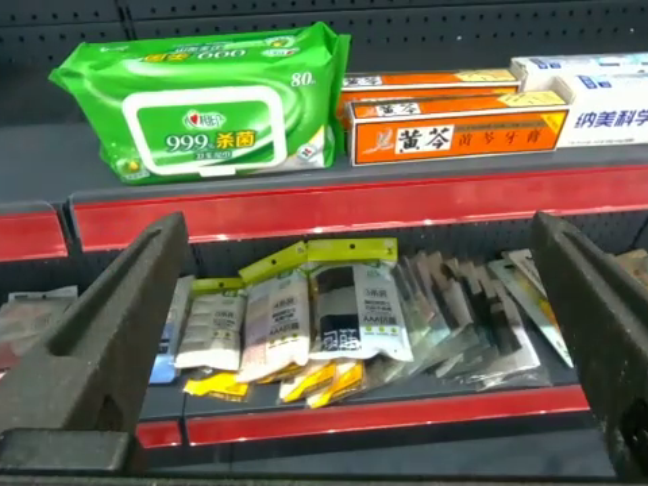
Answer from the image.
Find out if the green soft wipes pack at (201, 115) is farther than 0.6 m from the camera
No
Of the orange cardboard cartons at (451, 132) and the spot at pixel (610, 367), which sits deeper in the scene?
The orange cardboard cartons at (451, 132) is deeper.
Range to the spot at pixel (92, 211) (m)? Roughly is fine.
Depth: 0.37 m.
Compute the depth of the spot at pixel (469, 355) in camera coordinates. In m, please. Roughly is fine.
Somewhere near 0.86 m.
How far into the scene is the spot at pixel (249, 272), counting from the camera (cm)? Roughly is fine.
Approximately 78 cm.
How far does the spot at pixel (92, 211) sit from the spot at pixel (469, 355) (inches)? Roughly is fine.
Around 28 in, point to point.
